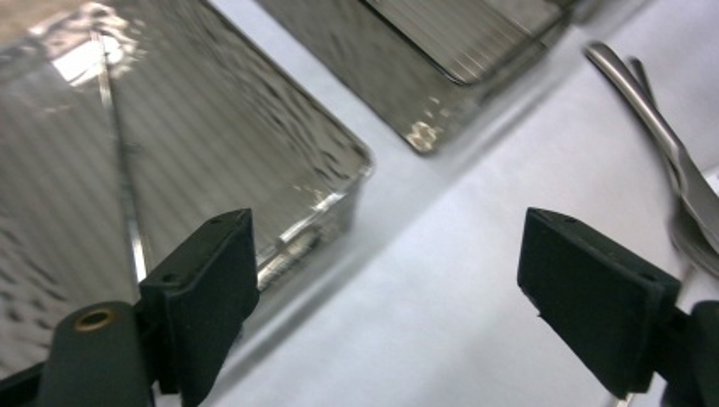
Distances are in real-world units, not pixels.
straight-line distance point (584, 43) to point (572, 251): 29.8 centimetres
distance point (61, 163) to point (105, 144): 2.7 centimetres
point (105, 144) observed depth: 23.3 centimetres
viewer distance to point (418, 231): 23.0 centimetres
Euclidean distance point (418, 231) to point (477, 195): 4.9 centimetres
